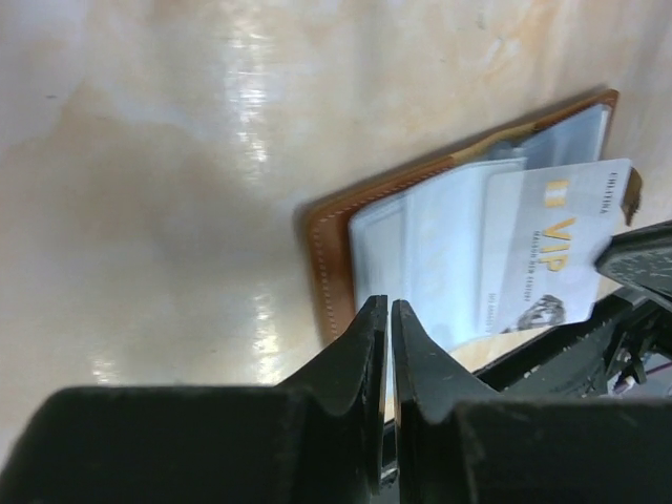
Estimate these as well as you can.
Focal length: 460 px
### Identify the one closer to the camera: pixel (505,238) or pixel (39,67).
Pixel (39,67) is nearer the lens.

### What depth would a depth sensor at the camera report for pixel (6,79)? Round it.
It's 3 in away.

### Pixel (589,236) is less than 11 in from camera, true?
yes

